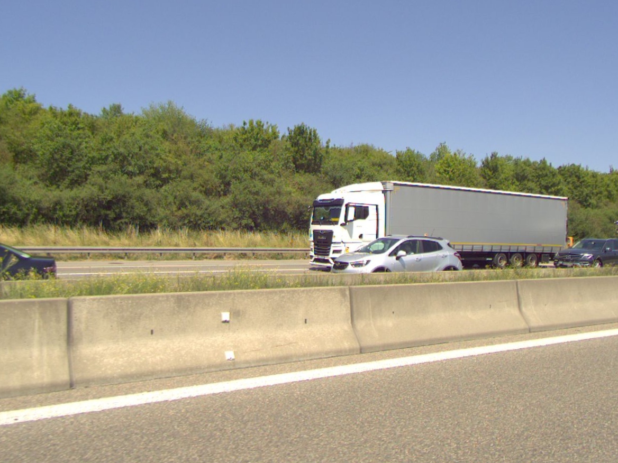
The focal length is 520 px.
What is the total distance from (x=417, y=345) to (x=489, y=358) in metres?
0.94

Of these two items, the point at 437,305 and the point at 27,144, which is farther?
the point at 27,144

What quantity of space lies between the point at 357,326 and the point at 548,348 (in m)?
2.59

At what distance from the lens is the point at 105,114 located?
48.9 metres

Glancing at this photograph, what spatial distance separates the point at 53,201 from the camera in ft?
108

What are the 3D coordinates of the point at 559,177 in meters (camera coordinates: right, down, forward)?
(32.33, -6.72, 69.95)

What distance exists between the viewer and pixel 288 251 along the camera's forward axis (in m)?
34.6

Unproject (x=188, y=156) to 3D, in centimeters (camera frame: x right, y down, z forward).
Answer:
(-1008, -598, 4278)

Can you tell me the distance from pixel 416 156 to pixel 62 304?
178ft

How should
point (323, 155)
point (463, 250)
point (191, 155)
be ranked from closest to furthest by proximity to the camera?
point (463, 250)
point (191, 155)
point (323, 155)

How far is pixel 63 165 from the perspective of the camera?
35.1 meters

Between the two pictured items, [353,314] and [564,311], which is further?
[564,311]

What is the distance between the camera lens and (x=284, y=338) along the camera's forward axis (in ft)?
20.5

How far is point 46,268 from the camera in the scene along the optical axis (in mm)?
7585

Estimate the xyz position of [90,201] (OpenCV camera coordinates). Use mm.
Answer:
(-14387, -1931, 33452)

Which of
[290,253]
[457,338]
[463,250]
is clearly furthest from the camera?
[290,253]

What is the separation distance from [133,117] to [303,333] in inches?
1822

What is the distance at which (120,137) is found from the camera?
3743 cm

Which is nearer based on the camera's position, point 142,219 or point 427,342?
point 427,342

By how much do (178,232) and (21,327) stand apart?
30.0 m

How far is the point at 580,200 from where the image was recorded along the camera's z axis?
7292cm

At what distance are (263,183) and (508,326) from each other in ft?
108

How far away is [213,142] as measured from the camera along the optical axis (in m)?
46.4
